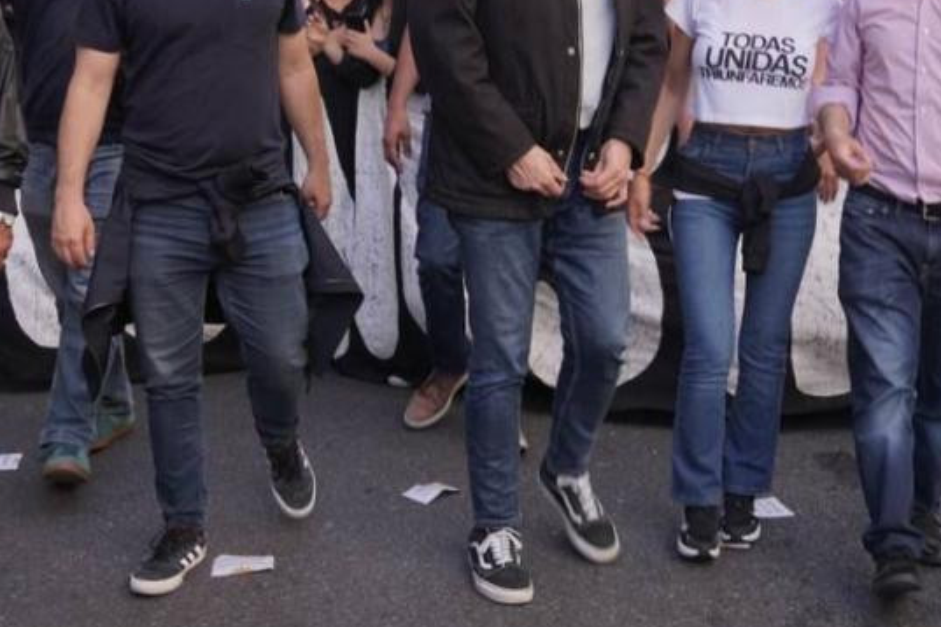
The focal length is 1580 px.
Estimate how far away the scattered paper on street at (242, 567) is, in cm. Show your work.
Endpoints: (210, 567), (275, 560)
True span ≈ 17.7 cm
Span in pixels = sqrt((275 - 210)^2 + (567 - 560)^2) = 65 px
Distance = focal length * true span / span in pixels = 1580 * 17.7 / 65 = 430.2 cm
